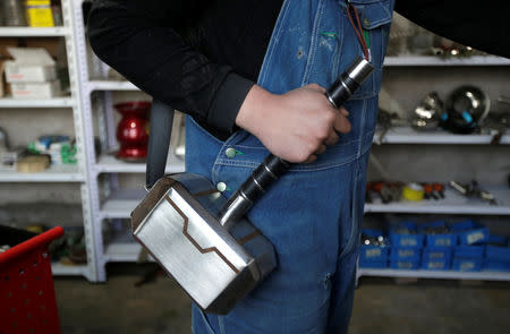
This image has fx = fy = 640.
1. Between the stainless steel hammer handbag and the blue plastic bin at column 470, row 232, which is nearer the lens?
The stainless steel hammer handbag is in front.
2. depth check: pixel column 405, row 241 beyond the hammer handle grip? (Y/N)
Y.
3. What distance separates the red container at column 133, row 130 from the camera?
I'd say 2.07m.
